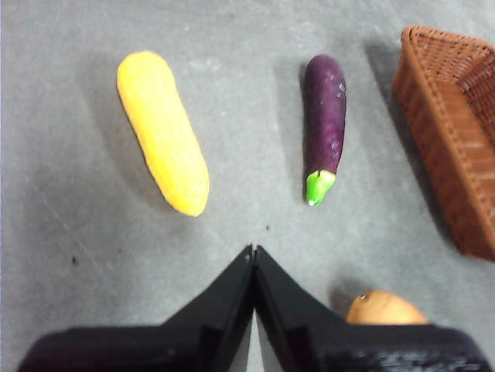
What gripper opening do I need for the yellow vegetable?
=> approx. 4 cm
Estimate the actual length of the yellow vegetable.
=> approx. 14 cm
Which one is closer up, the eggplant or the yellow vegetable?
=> the yellow vegetable
